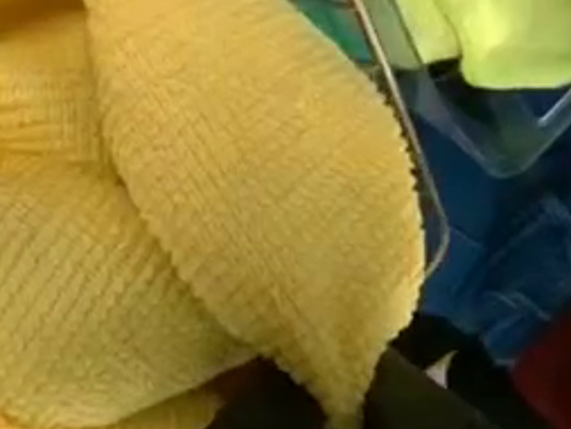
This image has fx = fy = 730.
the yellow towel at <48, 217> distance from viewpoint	10.0cm
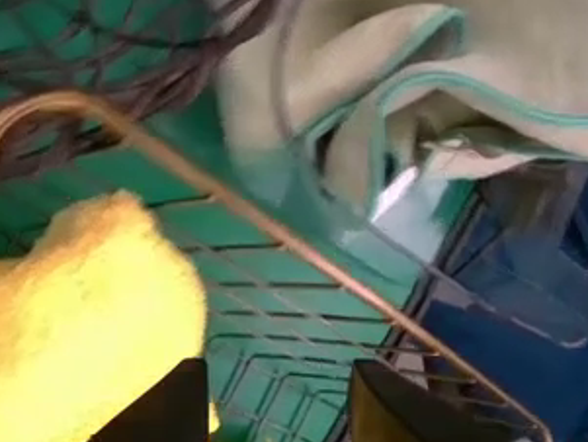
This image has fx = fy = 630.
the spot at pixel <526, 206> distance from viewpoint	43.2cm
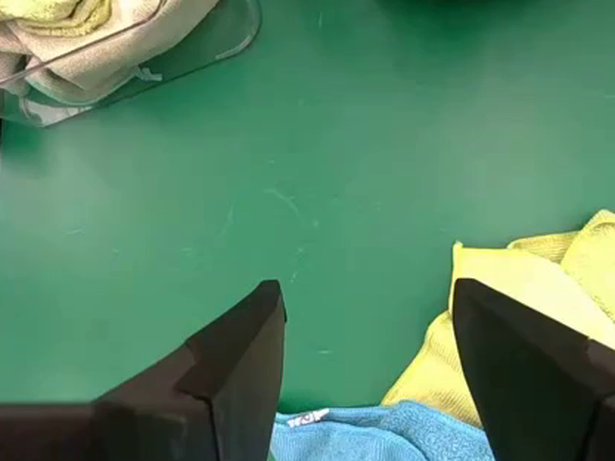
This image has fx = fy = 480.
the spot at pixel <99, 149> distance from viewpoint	40.2cm
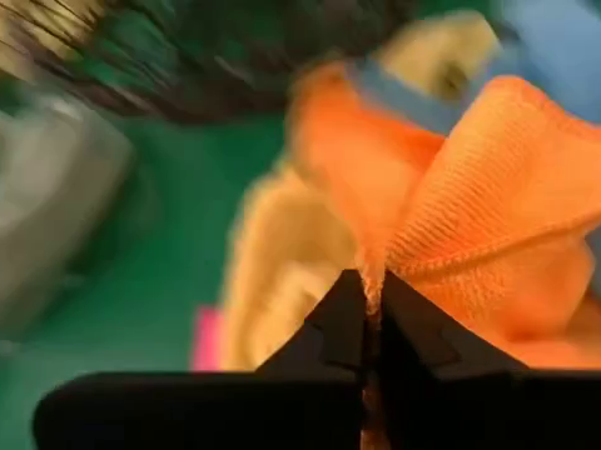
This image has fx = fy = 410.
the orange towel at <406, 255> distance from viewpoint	10.5cm
